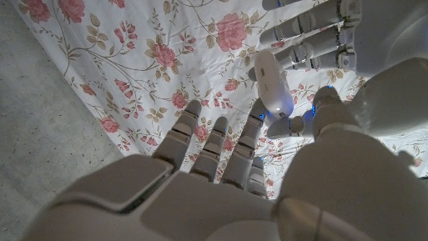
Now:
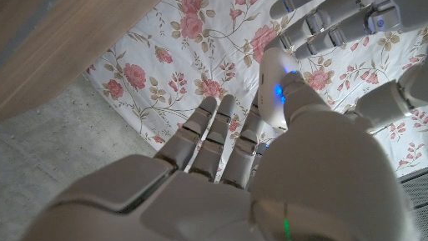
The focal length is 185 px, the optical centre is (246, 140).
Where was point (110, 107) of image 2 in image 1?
[27, 30]
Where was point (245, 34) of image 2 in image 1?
[213, 13]
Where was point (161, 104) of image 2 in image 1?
[99, 51]
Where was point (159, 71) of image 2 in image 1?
[105, 11]
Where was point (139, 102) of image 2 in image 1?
[70, 38]
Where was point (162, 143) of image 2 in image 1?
[92, 95]
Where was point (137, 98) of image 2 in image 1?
[67, 32]
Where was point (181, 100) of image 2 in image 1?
[126, 55]
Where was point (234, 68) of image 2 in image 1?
[193, 43]
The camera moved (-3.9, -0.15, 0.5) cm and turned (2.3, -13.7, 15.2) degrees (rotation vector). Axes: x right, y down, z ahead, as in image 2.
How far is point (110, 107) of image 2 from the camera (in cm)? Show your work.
In image 1: (27, 30)
Lens distortion: small, but non-square pixels can throw off triangulation
Depth by eye ≈ 69.8 cm
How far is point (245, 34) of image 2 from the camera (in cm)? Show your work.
In image 1: (213, 13)
Lens distortion: small, but non-square pixels can throw off triangulation
Depth by eye ≈ 48.2 cm
